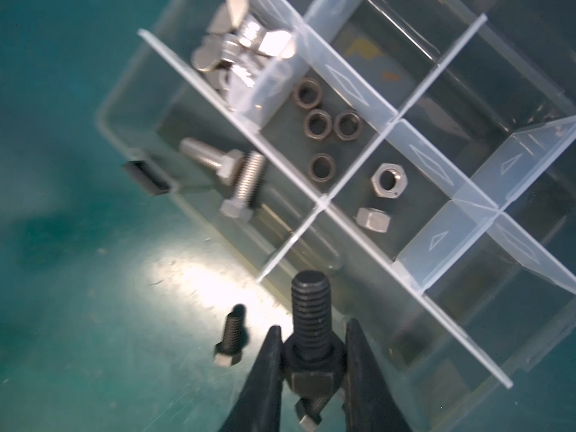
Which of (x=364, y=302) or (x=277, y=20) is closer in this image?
(x=277, y=20)

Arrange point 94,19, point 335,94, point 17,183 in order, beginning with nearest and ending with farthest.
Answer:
point 335,94 < point 94,19 < point 17,183

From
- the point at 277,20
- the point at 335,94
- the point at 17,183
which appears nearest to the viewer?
the point at 277,20

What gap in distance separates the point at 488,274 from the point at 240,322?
199 mm

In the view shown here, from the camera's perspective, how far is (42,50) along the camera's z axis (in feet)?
0.697

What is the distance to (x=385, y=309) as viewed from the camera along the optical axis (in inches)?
7.63

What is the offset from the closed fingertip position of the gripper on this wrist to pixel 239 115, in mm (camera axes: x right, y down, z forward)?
(-34, -104, 47)

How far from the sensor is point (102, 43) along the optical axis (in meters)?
0.204

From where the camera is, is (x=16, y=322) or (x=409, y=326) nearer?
(x=409, y=326)

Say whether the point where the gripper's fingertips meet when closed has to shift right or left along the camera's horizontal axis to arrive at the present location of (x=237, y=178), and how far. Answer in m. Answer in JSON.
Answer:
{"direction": "left", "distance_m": 0.044}

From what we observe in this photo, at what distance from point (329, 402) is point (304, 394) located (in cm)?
1.2

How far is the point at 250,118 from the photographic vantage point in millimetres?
161

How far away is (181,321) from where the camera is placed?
0.731 ft

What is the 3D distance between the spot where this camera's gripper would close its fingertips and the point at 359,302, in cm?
11.4

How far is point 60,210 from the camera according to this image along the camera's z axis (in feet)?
0.749

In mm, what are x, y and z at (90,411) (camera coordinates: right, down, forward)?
(-190, 176, 249)

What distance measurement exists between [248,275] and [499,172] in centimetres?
19.2

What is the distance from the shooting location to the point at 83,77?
21.0 centimetres

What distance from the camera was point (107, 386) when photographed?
24.3cm

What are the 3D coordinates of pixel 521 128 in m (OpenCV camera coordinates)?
(0.162, -0.056, 0.157)

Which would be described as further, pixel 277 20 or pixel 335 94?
pixel 335 94

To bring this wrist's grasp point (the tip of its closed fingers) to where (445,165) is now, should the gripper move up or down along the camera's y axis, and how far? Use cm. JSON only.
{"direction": "up", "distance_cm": 7.5}

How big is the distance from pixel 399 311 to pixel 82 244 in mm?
282

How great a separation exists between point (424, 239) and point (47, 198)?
0.321 meters

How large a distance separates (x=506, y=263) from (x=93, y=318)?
353 mm

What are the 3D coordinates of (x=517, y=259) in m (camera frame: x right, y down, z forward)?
(0.170, 0.030, 0.171)

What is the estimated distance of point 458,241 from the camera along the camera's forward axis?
0.135 metres
